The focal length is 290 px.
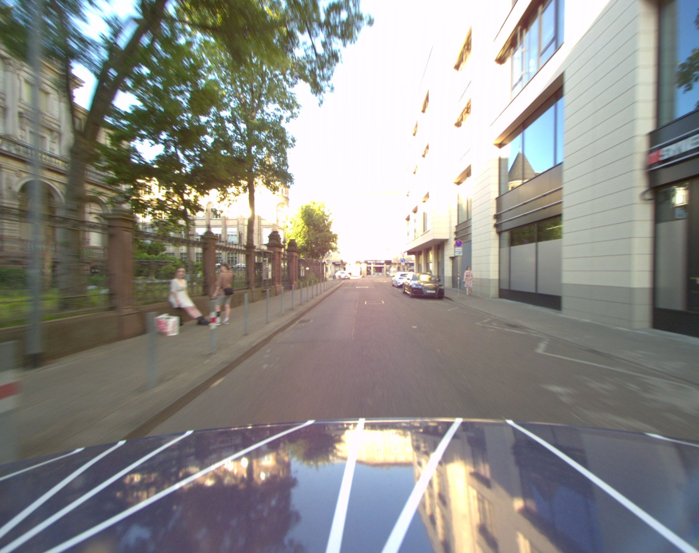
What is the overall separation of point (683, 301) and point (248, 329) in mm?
10550

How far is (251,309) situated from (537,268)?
1174 centimetres

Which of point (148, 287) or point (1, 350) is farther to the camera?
point (148, 287)

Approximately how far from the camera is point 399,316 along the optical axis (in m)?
10.3

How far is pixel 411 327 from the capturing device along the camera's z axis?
8351mm

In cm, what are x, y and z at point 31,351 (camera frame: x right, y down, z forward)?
(-435, 102, 415)

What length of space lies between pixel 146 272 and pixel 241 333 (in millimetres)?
2521

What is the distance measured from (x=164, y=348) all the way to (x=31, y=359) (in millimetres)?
1966

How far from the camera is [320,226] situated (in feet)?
102

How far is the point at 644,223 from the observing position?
22.4 feet

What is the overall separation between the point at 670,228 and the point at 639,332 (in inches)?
103

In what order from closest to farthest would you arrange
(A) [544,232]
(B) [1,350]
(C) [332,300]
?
(B) [1,350] → (C) [332,300] → (A) [544,232]

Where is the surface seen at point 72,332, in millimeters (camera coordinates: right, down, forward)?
(-4550, 920, 4944)

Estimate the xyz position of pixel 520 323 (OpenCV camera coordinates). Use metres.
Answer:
(5.64, 1.55, 9.19)

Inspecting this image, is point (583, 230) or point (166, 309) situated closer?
point (166, 309)

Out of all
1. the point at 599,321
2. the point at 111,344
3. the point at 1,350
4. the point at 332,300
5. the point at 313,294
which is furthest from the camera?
the point at 313,294

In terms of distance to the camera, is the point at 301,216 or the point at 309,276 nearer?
the point at 309,276

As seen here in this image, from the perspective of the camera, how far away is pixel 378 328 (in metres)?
8.20

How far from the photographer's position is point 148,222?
33.9 feet

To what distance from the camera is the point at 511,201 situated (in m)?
13.4

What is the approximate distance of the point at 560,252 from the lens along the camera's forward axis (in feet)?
34.0

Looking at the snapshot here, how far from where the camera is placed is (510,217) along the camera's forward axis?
13389 millimetres

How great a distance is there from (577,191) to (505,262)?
6318 mm
